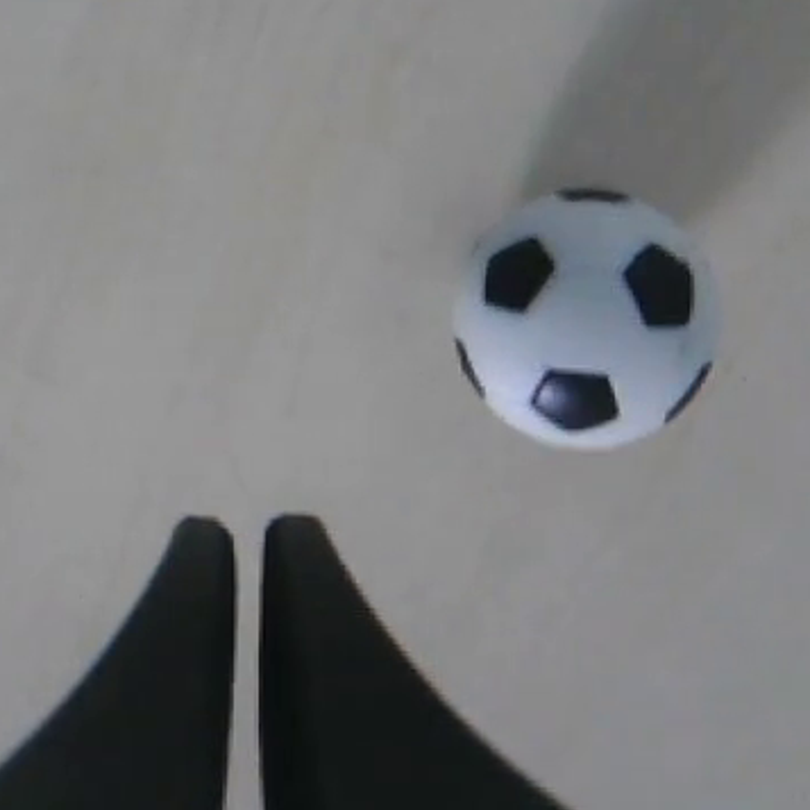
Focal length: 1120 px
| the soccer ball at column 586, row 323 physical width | 3 centimeters |
